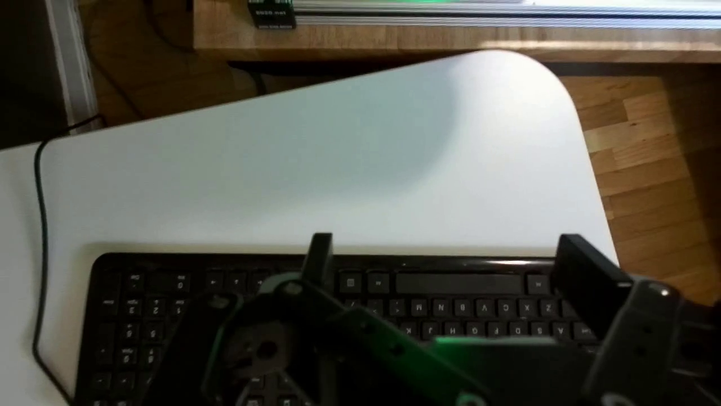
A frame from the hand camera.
Between the surface at (101, 342) and the surface at (587, 367), the one lying at greater depth is the surface at (101, 342).
From the lens, the surface at (87, 328) is about 13 in away.
Of the surface at (606, 108) and the keyboard at (459, 282), the more remote from the camera is the surface at (606, 108).
Between the surface at (228, 76) and the surface at (312, 179), the one that lies farther from the camera is the surface at (228, 76).
The camera's distance to the surface at (166, 288) comes out to 14 in.
